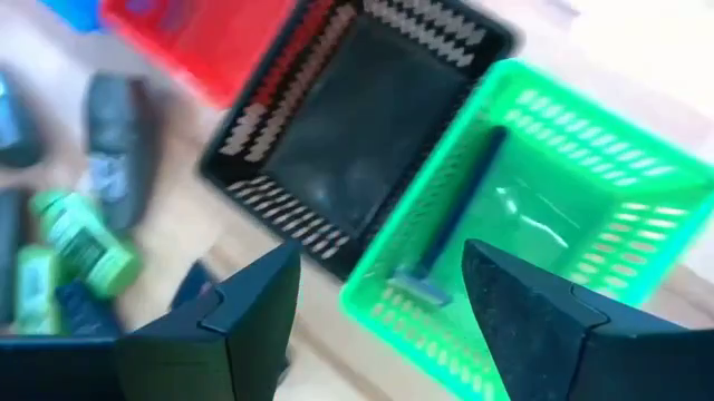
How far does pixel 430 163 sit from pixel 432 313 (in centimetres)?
10.1

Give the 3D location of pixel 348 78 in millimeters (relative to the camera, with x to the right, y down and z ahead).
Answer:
(-5, -84, 249)

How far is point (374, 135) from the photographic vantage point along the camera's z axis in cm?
24.5

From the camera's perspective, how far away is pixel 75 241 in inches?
10.93

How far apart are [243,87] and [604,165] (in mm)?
208

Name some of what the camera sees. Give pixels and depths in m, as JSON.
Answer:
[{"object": "green basket", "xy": [625, 223], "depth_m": 0.205}]

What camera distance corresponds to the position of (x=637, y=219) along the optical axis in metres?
0.197

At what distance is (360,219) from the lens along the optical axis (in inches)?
9.68

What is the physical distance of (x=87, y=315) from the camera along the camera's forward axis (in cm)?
27.2

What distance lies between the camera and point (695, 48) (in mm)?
207

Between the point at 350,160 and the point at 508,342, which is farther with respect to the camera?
the point at 350,160

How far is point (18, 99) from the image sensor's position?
0.308 meters

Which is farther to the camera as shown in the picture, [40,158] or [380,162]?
[40,158]

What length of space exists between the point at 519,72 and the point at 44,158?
0.372 meters

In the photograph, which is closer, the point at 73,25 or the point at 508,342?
the point at 508,342

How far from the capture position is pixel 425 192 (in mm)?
196

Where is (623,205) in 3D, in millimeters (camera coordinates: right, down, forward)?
(157, 2, 211)

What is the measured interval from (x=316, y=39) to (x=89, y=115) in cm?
17.5
